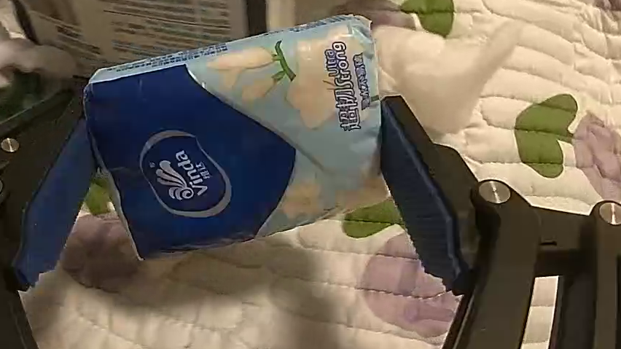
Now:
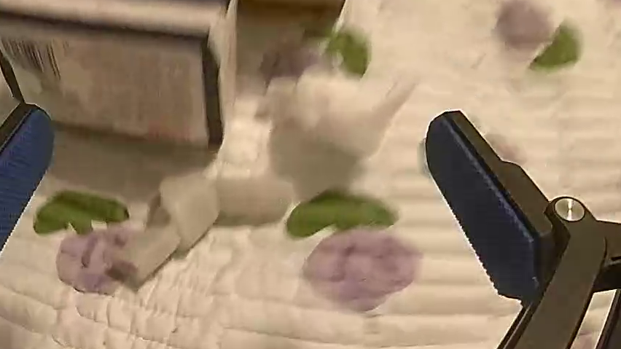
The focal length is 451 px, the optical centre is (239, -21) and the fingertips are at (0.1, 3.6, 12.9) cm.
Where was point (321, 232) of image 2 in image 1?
[388, 230]
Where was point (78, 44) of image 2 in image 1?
out of view
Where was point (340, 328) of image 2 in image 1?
out of view
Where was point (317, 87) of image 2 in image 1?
[393, 47]
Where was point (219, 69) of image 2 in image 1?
[268, 2]
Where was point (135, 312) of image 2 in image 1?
[143, 317]
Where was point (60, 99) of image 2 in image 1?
[79, 44]
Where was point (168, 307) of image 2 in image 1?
[185, 315]
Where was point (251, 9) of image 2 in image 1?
out of view
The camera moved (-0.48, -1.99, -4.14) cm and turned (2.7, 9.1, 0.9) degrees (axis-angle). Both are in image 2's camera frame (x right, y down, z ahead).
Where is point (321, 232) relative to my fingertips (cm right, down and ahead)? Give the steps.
Same point in image 1: (388, 230)
Lens distortion: too large to triangulate
Estimated depth: about 18.3 cm
Right of the camera: about 3.8 cm
Down from the camera: about 11.8 cm
From the fingertips = (right, down, depth) - fingertips = (3.8, 11.8, 18.3) - (0.1, 3.6, 12.9) = (3.7, 8.2, 5.4) cm
Would closing now pinch that exact spot? no
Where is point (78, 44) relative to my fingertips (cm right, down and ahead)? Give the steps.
Same point in image 1: out of view, so can't triangulate
Estimated depth: about 18.3 cm
Right of the camera: about -6.9 cm
Down from the camera: about 2.8 cm
From the fingertips = (right, down, depth) - fingertips = (-6.9, 2.8, 18.3) - (0.1, 3.6, 12.9) = (-7.0, -0.8, 5.4) cm
Would closing now pinch that exact spot? no
